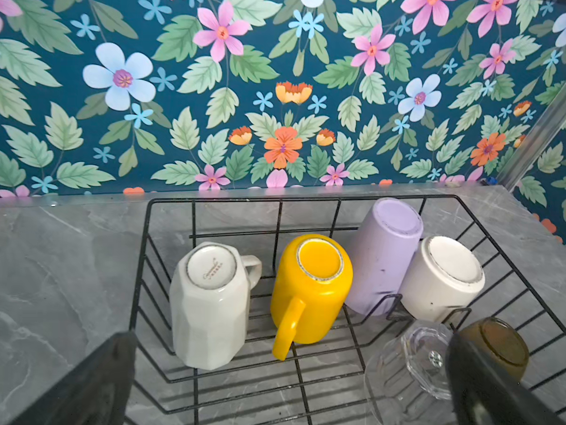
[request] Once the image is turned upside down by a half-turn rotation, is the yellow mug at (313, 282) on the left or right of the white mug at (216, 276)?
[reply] left
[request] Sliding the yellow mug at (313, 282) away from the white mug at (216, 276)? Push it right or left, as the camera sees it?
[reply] right
